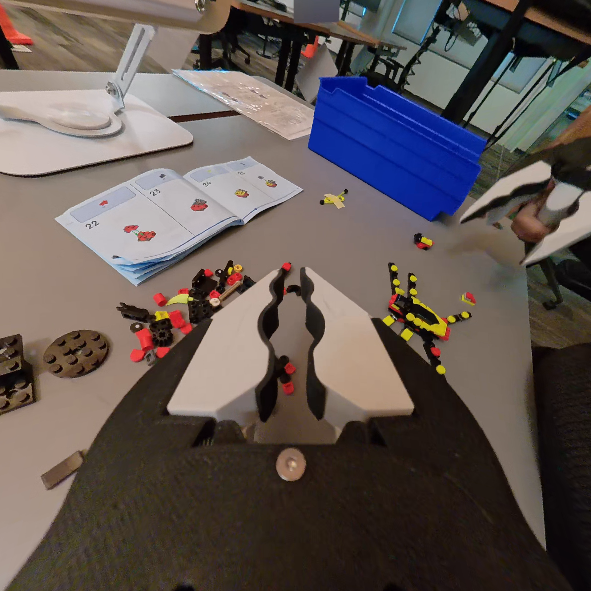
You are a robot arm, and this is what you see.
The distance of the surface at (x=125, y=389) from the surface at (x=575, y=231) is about 39.0 cm.
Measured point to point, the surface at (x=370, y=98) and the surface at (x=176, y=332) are 61.9 cm apart.
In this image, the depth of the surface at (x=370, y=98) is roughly 53.0 cm.
